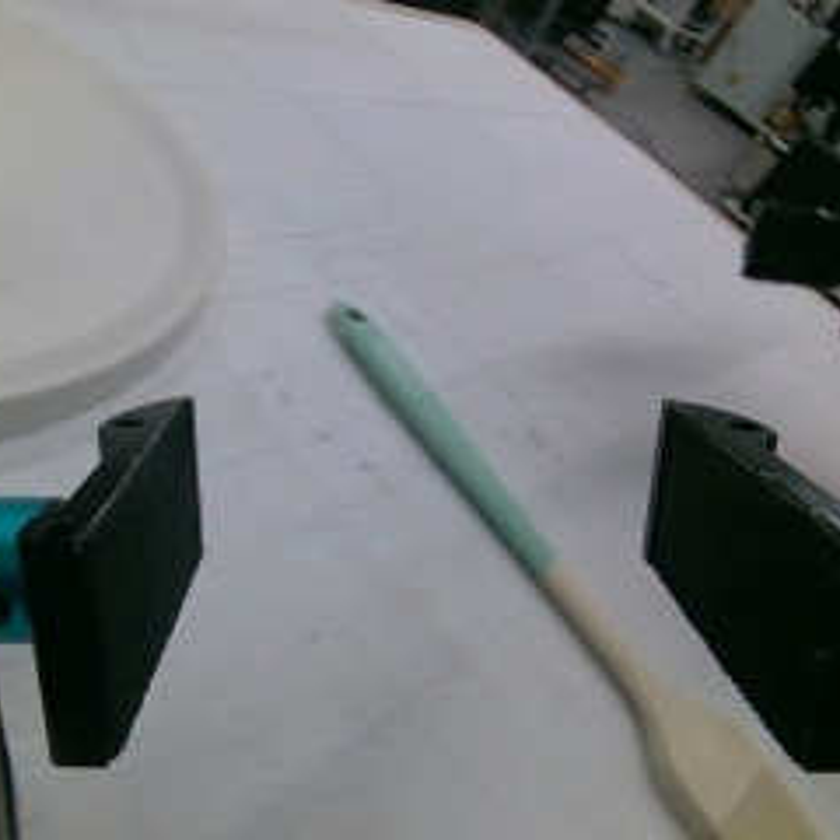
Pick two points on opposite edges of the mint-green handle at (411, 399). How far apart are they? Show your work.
Actual span ~ 10.7 cm
Opposite edges: (337, 306), (549, 571)
Span in pixels = sqrt((549 - 337)**2 + (571 - 306)**2) = 339 px
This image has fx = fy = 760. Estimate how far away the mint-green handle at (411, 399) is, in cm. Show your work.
Distance from the camera = focal length * actual span / span in pixels = 760 * 10.7 / 339 = 24.0 cm
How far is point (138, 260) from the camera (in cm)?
21.2
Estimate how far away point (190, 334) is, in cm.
21.7
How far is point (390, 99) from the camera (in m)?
0.422
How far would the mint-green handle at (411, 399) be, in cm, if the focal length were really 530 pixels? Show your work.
Distance from the camera = focal length * actual span / span in pixels = 530 * 10.7 / 339 = 16.7 cm
